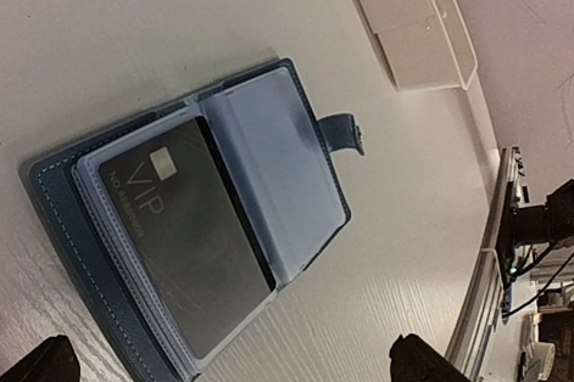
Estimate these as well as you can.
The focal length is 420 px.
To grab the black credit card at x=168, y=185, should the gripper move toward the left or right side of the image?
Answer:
left
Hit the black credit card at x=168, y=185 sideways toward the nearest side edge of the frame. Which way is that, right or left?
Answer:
left
